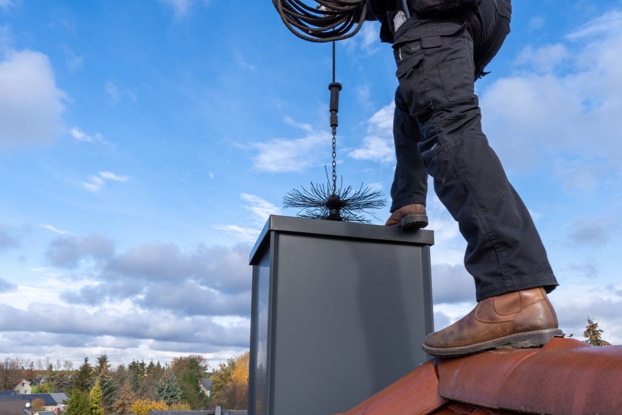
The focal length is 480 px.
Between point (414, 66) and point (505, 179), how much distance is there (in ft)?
1.55

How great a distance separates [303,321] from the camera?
2014 mm

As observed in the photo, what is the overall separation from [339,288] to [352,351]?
0.27m

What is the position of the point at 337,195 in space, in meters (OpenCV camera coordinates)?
(0.16, -0.07, 2.82)

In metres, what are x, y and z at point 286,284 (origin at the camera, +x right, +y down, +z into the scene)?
(-0.10, 0.33, 2.05)

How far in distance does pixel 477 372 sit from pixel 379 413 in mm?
305

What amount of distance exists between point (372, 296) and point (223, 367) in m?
71.8

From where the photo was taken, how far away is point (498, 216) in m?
1.28

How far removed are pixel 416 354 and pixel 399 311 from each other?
195mm

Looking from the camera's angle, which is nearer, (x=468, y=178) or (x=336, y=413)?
(x=468, y=178)

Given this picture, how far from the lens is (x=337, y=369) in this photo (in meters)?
1.98

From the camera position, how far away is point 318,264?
211 cm

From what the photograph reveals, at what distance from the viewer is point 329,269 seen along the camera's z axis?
212cm

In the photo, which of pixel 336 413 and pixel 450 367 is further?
pixel 336 413

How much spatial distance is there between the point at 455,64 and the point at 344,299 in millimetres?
1073

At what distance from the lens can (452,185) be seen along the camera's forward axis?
1370mm

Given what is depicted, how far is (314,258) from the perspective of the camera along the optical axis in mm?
2109

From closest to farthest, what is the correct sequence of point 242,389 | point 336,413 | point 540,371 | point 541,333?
point 540,371 < point 541,333 < point 336,413 < point 242,389

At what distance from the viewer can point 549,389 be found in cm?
80

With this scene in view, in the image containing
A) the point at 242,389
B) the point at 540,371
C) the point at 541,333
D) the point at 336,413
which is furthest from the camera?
the point at 242,389

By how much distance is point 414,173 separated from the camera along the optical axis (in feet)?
6.99

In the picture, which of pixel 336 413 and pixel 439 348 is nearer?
pixel 439 348

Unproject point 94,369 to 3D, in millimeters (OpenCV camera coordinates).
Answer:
(-24894, 18667, 54808)
